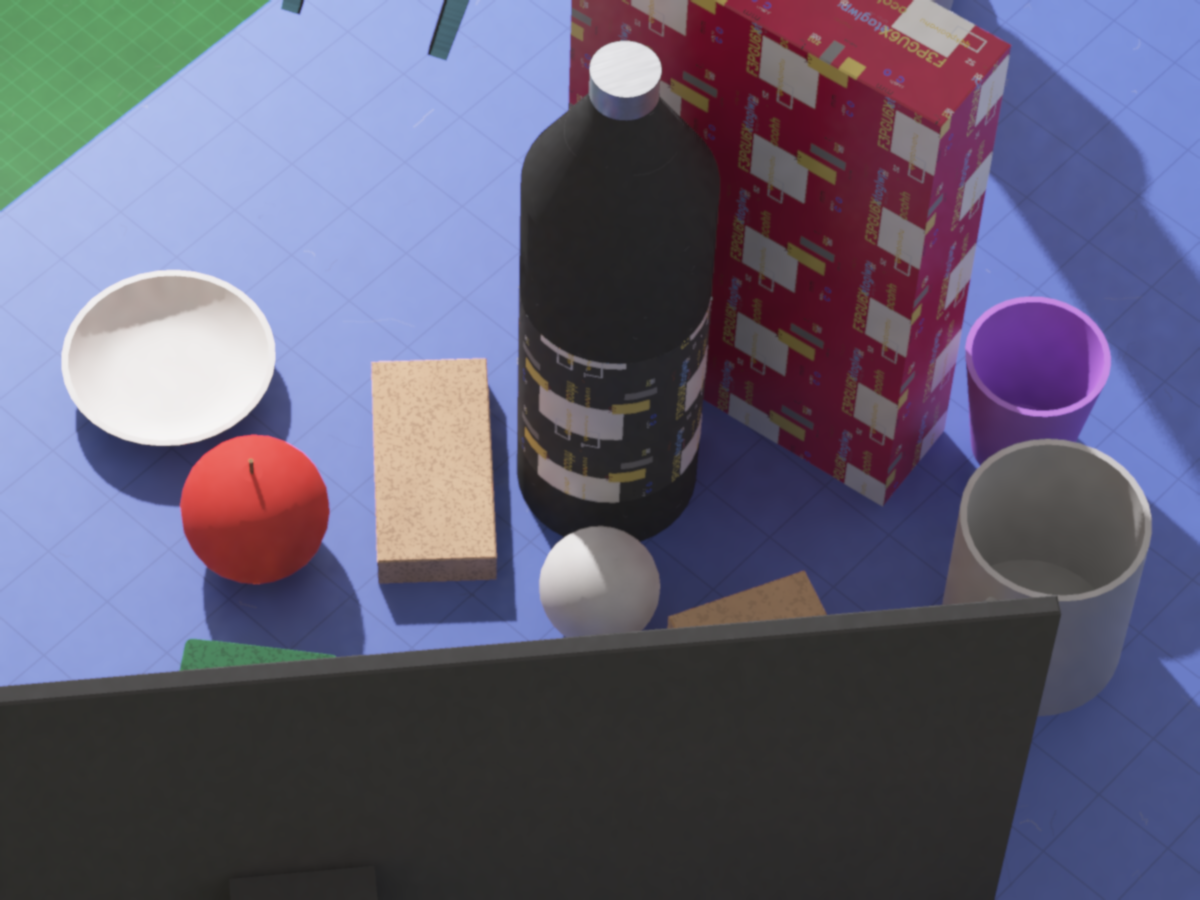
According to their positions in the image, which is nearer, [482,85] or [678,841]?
[678,841]

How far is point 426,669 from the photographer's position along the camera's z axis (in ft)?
4.593

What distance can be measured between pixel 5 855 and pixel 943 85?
20.77 inches

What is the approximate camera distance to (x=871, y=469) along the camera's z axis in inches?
75.74

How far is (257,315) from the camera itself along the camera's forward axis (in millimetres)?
1971

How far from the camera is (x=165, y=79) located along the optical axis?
3.161 metres

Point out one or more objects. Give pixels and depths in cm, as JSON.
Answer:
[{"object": "box", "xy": [829, 207], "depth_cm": 178.7}, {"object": "mug", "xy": [1056, 547], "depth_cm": 191.0}]

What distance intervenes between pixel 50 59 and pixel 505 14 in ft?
3.719

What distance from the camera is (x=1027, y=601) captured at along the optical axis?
4.658ft

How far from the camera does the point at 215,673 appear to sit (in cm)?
139.5

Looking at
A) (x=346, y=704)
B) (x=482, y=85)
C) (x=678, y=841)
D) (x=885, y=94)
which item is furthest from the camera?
(x=482, y=85)

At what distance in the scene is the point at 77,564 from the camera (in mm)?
1913

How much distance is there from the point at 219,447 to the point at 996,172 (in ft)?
1.453

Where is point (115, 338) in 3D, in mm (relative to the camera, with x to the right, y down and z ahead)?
(-240, -55, 1979)

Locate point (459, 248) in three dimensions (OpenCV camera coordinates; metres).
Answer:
(-0.071, -0.102, 2.022)

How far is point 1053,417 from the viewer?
1884 mm

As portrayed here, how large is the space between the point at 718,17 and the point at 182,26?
151.3 centimetres

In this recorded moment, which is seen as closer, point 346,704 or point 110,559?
point 346,704
